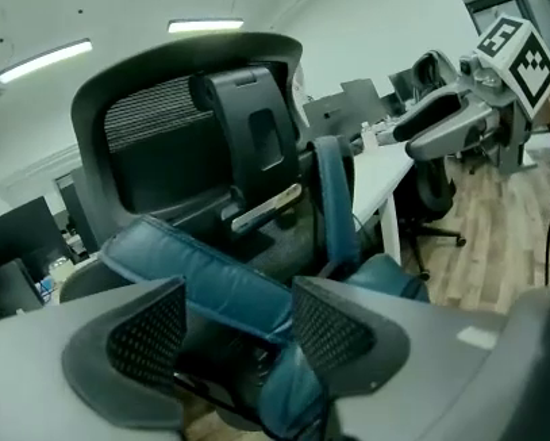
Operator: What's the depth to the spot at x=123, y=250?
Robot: 15.4 cm
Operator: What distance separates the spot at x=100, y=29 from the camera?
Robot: 125.6 cm
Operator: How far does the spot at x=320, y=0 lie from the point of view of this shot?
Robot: 183.5 cm
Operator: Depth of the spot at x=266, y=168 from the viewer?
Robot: 17.6 cm
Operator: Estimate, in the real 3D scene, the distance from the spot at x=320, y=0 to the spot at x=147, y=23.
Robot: 247.4 cm
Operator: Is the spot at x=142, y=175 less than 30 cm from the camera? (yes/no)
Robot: Yes
